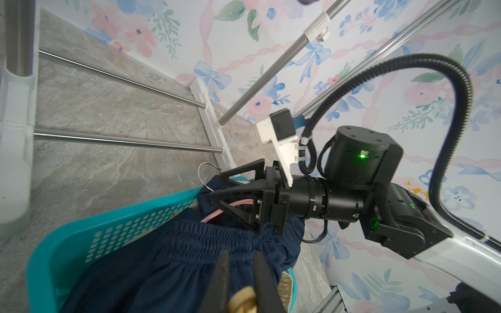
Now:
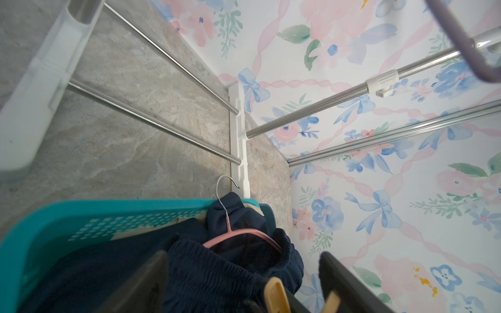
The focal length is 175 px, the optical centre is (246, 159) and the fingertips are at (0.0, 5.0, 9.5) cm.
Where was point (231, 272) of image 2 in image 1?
[226, 234]
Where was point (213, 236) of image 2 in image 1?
[207, 214]
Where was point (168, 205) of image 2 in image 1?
[161, 203]
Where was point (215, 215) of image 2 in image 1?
[204, 198]
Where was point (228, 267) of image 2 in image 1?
[222, 231]
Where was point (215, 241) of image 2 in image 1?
[210, 217]
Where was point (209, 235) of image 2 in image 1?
[203, 215]
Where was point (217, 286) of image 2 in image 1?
[217, 247]
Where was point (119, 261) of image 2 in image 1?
[132, 259]
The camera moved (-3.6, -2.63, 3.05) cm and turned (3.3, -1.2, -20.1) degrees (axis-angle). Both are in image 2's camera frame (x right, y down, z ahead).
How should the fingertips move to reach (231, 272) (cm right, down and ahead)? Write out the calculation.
Same point in image 1: (226, 234)
Lens distortion: small
With the camera's turn undone = (226, 234) rotated by (-3.3, 1.2, 20.1) degrees = (202, 235)
Disparity in y = 235 − 272 = -37 px
Pixels from centre = 235 − 159 = 76 px
Depth = (focal length × move down − pixels from centre × move ahead) ÷ disparity = (175 × (-2.63) − 76 × 3.05) ÷ (-37) = (-460.25 − 231.8) ÷ (-37) = -692.05 ÷ (-37) = 18.7 cm
Right of the camera ≈ -1.7 cm
Down from the camera ≈ 11.3 cm
From the fingertips = (right, down, depth) − fingertips = (-1.7, 11.3, 18.7) − (0.0, 5.0, 9.5) = (-1.7, 6.3, 9.2) cm
Between the fingers? no
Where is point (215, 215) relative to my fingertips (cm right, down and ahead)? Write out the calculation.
Same point in image 1: (204, 198)
Lens distortion: small
With the camera's turn undone = (204, 198) rotated by (-3.3, 1.2, 20.1) degrees = (195, 192)
Disparity in y = 192 − 215 = -23 px
Pixels from centre = 192 − 159 = 33 px
Depth = (focal length × move down − pixels from centre × move ahead) ÷ disparity = (175 × (-2.63) − 33 × 3.05) ÷ (-23) = (-460.25 − 100.65) ÷ (-23) = -560.9 ÷ (-23) = 24.4 cm
Right of the camera ≈ -4.3 cm
Down from the camera ≈ 7.3 cm
From the fingertips = (right, down, depth) − fingertips = (-4.3, 7.3, 24.4) − (0.0, 5.0, 9.5) = (-4.3, 2.3, 14.9) cm
Between the fingers? no
